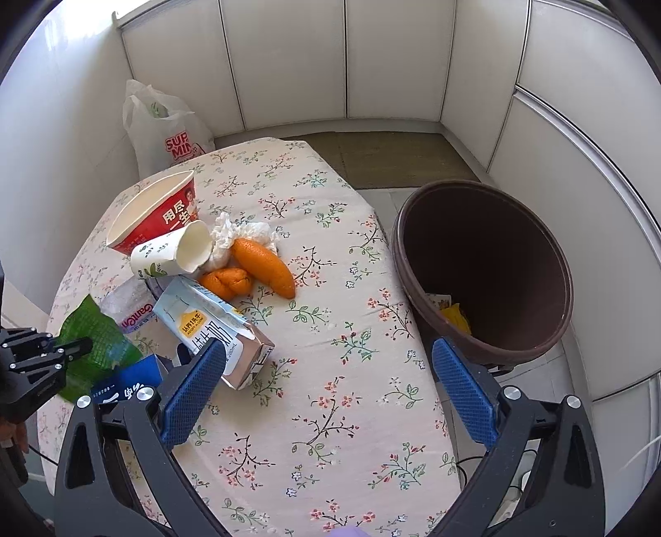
Question: Quick one: depth of the crumpled tissue at x=244, y=231?
Answer: 0.291 m

Question: Estimate the camera's range to the floral cloth at x=331, y=413.
Answer: 0.201 m

Question: What is the true 3D distance from the floral cloth at x=331, y=413 to the crumpled tissue at x=244, y=231?
Answer: 0.221 m

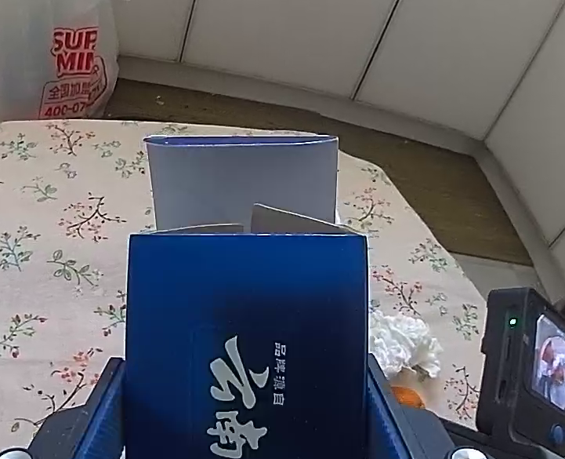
Question: Quick one: depth of the point at x=338, y=109?
Answer: 1.148 m

Question: Estimate the camera's range to the point at x=76, y=203.
Answer: 0.400 m

Question: What is the true 3D distance from the point at x=139, y=23 to the point at x=76, y=203?
Answer: 0.658 m

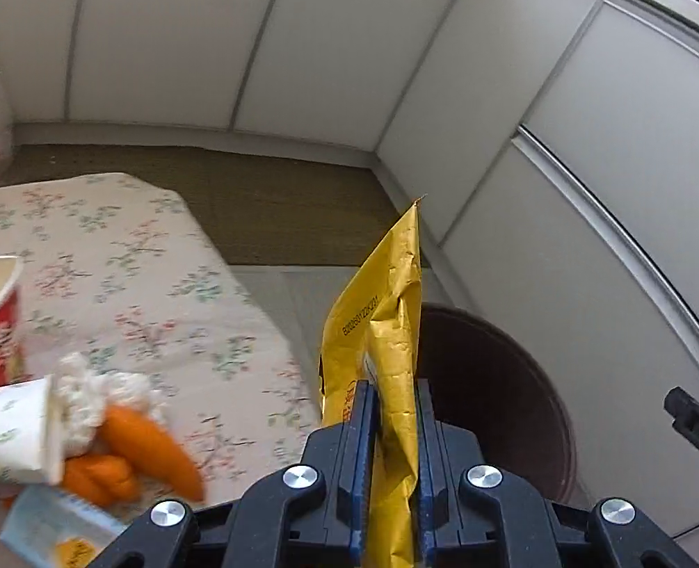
Question: Quick one: depth of the brown bin at x=505, y=394?
Answer: 0.474 m

Question: Estimate the camera's range to the yellow wrapper at x=382, y=356.
Answer: 0.113 m

Question: What is the true 3D distance from the point at x=353, y=124 to the brown bin at x=505, y=394?
Answer: 0.834 m

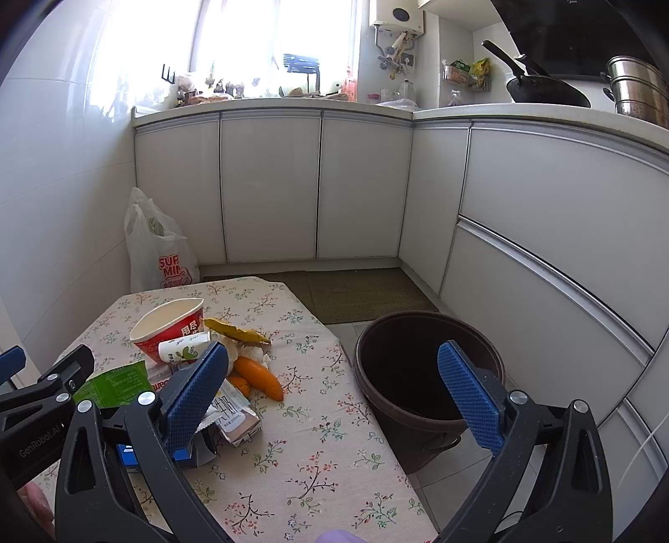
Question: Quick one: depth of the cup at x=169, y=328?
Answer: 0.322 m

Question: Estimate the camera's range to the brown bin at x=427, y=368.
Answer: 0.521 m

Question: What is the true 3D distance from the point at x=495, y=170 to the cup at x=169, y=328?
Answer: 0.836 m

